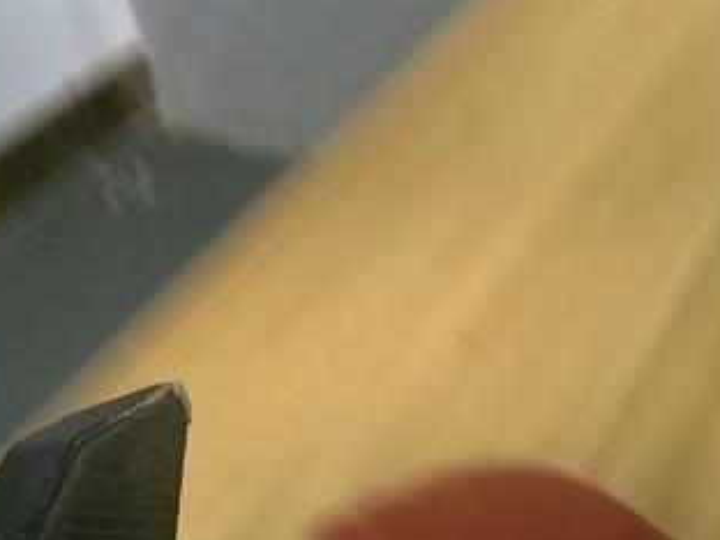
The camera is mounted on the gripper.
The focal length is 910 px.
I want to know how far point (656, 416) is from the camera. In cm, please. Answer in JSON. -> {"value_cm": 19.0}
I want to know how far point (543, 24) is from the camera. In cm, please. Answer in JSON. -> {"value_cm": 26.6}
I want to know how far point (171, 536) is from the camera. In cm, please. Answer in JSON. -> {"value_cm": 9.7}
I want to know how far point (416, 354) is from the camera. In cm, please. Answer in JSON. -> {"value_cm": 20.0}
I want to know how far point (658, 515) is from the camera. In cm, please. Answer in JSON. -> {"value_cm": 17.5}
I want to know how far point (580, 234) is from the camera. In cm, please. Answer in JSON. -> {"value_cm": 22.1}
